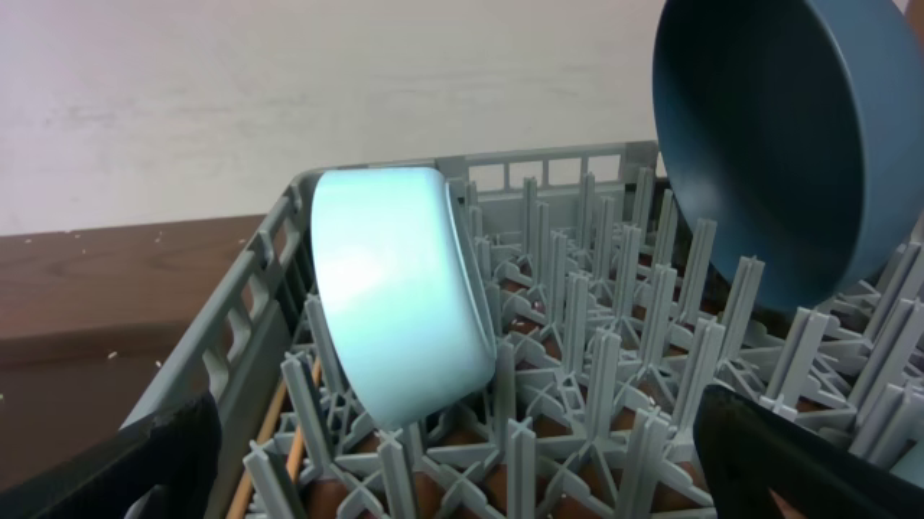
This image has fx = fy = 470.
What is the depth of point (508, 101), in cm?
55.9
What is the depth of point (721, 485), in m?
0.081
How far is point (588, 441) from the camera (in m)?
0.267
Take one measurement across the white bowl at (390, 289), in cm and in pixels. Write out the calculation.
Physical span ≈ 10.0 cm
Edge pixels: (391, 167), (416, 421)
Span in pixels = √((416 - 391)² + (421 - 167)²) = 255 px
